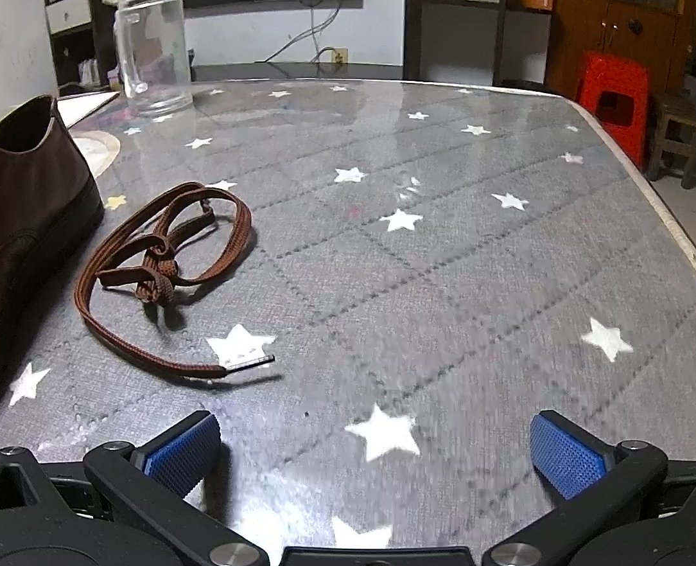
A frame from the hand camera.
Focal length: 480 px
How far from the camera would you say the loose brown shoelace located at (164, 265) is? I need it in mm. 214
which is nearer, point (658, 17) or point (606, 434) point (606, 434)
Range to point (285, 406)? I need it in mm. 166
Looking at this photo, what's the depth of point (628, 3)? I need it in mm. 1645
